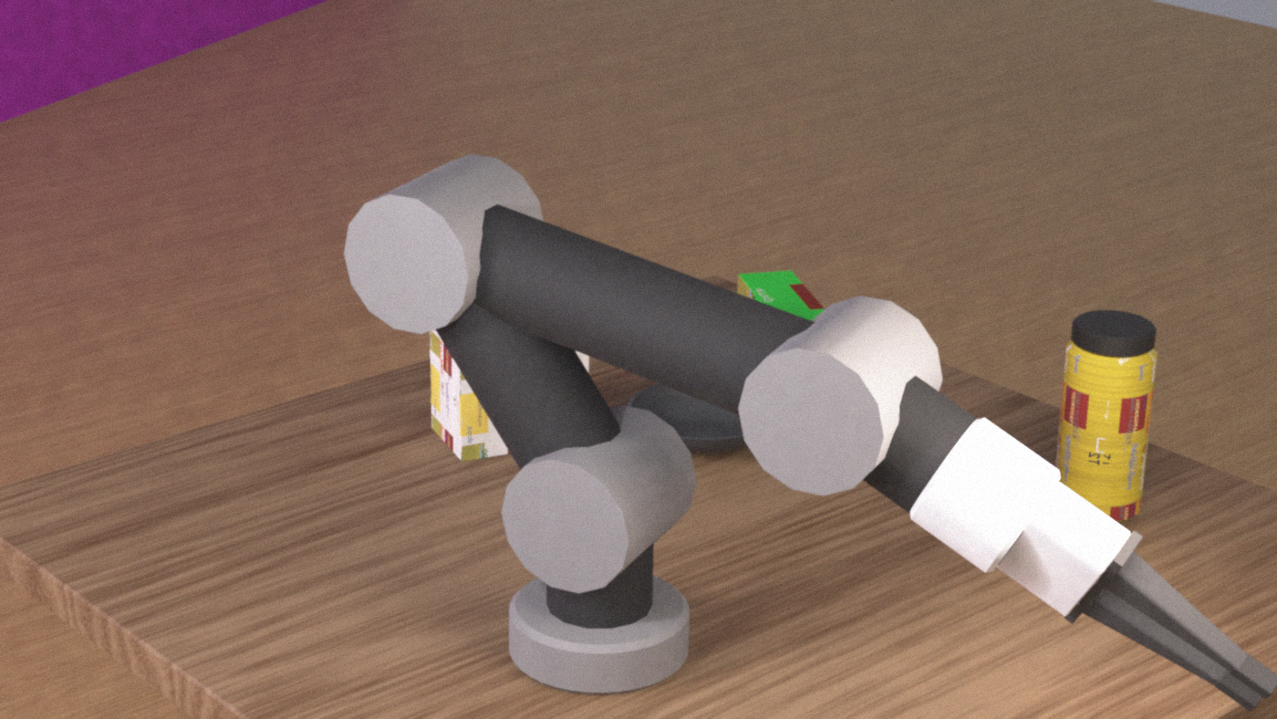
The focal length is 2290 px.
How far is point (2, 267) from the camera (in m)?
4.420
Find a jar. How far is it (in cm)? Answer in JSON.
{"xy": [1107, 410], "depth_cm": 159.0}
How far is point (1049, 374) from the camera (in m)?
3.998
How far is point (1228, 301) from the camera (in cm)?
435.3
